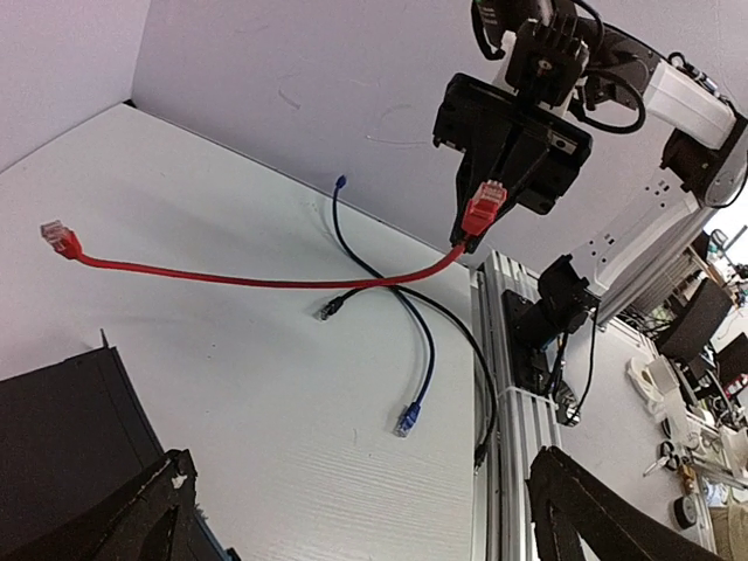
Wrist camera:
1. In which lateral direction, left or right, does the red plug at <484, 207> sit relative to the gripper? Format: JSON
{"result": "right"}
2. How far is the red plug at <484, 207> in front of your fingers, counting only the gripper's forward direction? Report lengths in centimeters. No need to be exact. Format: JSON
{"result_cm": 12}
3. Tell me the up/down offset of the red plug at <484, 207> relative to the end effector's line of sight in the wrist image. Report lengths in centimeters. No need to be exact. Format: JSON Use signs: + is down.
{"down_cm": -4}
